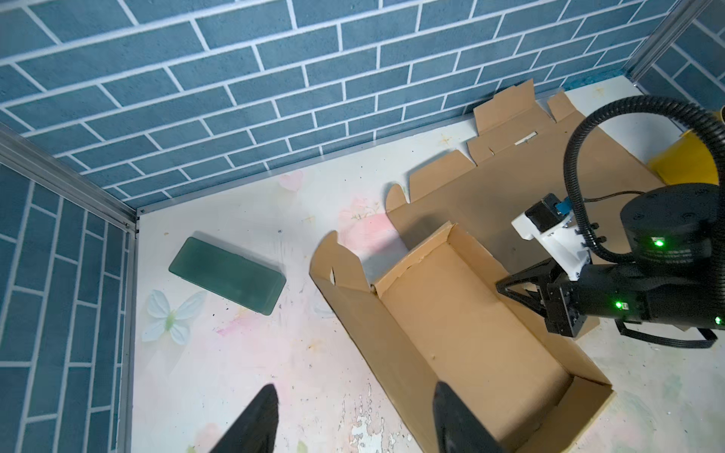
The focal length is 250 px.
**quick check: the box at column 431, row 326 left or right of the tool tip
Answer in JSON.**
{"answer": "right"}

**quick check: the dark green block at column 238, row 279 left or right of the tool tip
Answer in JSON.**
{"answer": "left"}

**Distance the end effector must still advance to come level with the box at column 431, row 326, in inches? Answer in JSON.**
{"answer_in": 9.8}

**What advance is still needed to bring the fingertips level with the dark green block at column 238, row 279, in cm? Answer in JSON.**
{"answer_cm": 30.4}

